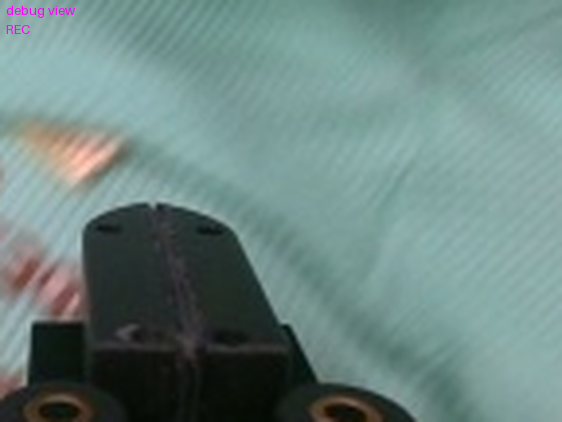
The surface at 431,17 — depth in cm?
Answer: Roughly 17 centimeters
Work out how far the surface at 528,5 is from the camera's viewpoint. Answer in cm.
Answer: Roughly 18 centimeters
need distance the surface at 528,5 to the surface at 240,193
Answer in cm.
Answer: Roughly 7 centimeters
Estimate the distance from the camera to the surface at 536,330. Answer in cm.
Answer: Roughly 15 centimeters
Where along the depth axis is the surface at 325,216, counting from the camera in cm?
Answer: Roughly 15 centimeters
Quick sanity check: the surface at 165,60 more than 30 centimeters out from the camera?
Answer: No
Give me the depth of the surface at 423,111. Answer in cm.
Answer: Roughly 16 centimeters
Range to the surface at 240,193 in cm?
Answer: Roughly 15 centimeters
